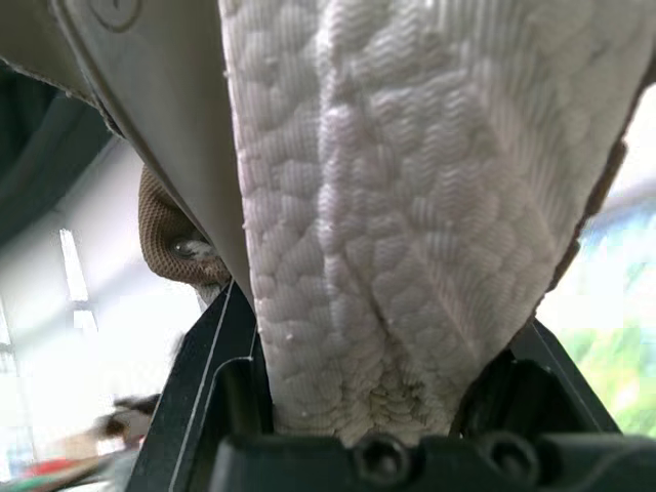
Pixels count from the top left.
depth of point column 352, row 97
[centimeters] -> 6.1
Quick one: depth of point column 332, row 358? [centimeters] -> 6.1
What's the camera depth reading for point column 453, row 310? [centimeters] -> 6.2
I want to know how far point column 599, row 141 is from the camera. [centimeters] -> 6.6
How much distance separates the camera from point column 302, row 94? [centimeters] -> 6.3
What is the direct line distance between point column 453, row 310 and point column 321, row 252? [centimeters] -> 2.2
